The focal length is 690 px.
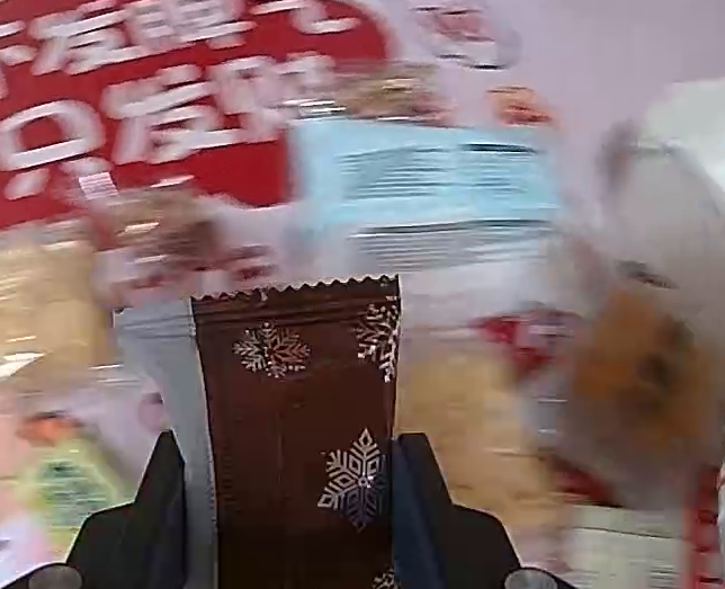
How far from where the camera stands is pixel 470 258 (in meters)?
0.336

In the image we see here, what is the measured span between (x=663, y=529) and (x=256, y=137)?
0.301 meters

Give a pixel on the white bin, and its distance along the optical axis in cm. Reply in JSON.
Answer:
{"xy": [715, 113], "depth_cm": 38.5}

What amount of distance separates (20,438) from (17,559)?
0.055 metres

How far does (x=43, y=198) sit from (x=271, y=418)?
0.287 metres

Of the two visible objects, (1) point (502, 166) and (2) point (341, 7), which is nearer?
(1) point (502, 166)

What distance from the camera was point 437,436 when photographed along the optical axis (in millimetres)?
282

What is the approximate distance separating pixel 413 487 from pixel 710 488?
10.98 inches

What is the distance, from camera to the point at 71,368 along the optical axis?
274 mm

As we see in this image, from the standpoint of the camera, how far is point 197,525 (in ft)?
0.348

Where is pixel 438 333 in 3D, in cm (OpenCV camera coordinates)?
(3.7, 1.9, 33.7)

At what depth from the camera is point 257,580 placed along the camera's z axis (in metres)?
0.106

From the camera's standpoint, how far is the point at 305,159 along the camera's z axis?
0.364 m

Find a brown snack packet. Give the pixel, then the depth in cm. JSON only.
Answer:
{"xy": [304, 509], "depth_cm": 10.9}

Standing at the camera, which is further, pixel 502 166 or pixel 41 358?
pixel 502 166

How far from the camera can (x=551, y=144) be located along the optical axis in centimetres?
43.2

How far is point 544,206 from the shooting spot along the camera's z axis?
35.7cm

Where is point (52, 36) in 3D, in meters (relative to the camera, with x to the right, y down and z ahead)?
(-0.206, -0.175, 0.410)

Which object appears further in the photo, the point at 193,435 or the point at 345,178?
the point at 345,178
